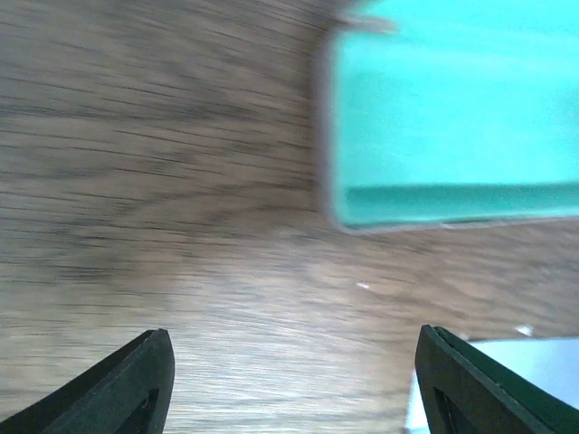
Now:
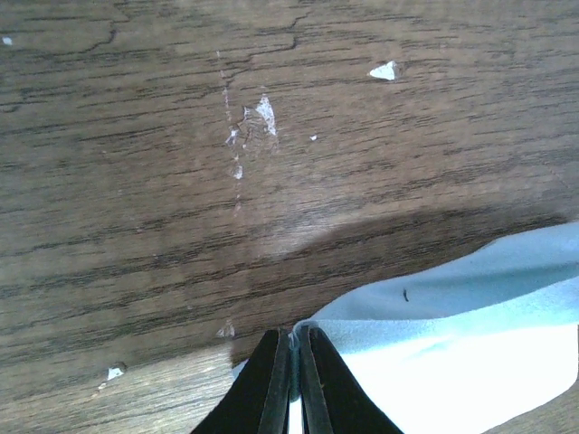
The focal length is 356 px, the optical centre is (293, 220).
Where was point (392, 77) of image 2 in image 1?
[527, 333]
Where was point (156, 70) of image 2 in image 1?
[421, 311]
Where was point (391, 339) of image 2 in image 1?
out of view
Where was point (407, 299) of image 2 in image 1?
out of view
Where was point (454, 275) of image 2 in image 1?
out of view
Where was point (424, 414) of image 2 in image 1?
out of view
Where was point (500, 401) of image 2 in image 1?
out of view
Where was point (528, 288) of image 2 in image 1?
out of view
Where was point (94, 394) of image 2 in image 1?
out of view
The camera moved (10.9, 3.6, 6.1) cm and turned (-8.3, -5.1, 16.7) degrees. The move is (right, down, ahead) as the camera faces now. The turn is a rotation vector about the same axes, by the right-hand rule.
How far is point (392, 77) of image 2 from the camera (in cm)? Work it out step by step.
In image 1: (527, 333)
Lens distortion: small
With the camera's turn undone = (527, 333) rotated by (8.3, 5.1, -16.7) degrees = (586, 206)
Shift in x = 586 - 392 = 194 px
Pixels from centre = 586 - 293 = 293 px
Depth = (focal length * move right - pixels from centre * move ahead) / shift = (356 * 10.9 - 293 * 6.1) / 194 = (3880.4 - 1787.3) / 194 = 2093.1 / 194 = 10.8 cm
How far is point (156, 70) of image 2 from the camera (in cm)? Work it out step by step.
In image 1: (421, 311)
Lens distortion: small
With the camera's turn undone = (421, 311) rotated by (8.3, 5.1, -16.7) degrees = (469, 215)
Shift in x = 469 - 156 = 313 px
Pixels from centre = 469 - 293 = 176 px
Depth = (focal length * move right - pixels from centre * move ahead) / shift = (356 * 10.9 - 176 * 6.1) / 313 = (3880.4 - 1073.6) / 313 = 2806.8 / 313 = 9.0 cm
